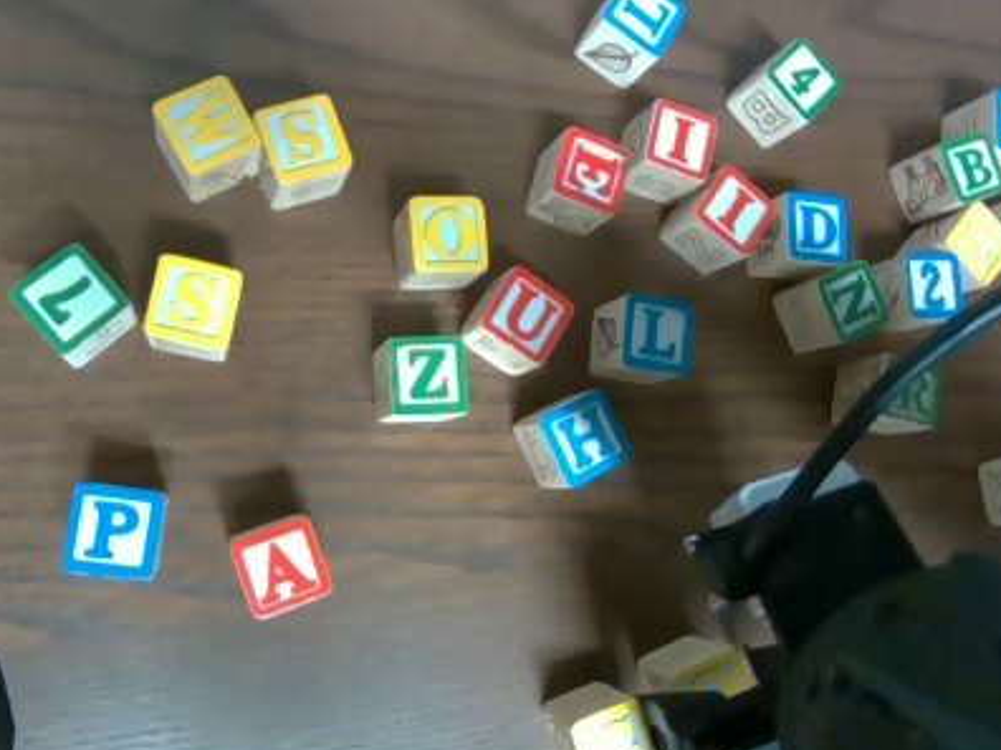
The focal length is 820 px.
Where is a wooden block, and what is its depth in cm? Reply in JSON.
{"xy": [208, 145], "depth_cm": 29.9}
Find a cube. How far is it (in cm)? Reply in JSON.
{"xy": [304, 167], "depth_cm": 30.7}
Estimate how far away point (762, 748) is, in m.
0.233
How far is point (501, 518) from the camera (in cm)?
34.2
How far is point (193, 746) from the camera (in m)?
0.307
